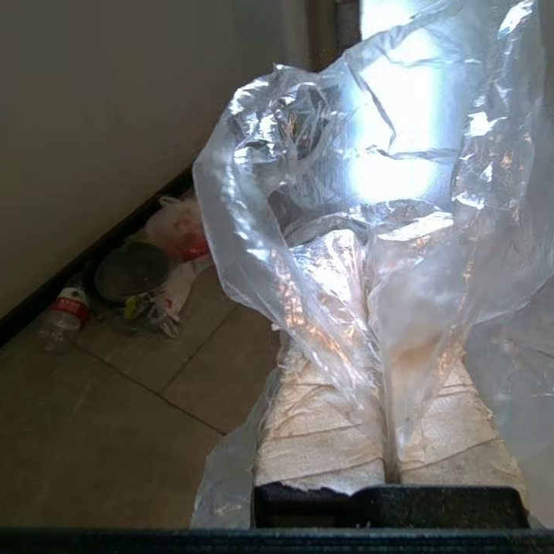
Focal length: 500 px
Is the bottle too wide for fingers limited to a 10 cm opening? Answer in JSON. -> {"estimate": false}
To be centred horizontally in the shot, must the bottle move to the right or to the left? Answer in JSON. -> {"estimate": "right"}
